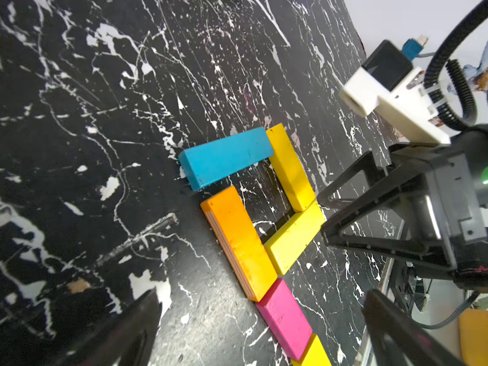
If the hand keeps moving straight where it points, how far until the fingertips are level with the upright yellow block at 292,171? 14.1 cm
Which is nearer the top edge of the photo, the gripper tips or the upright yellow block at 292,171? The upright yellow block at 292,171
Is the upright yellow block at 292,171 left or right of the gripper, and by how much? Right 2.8 cm
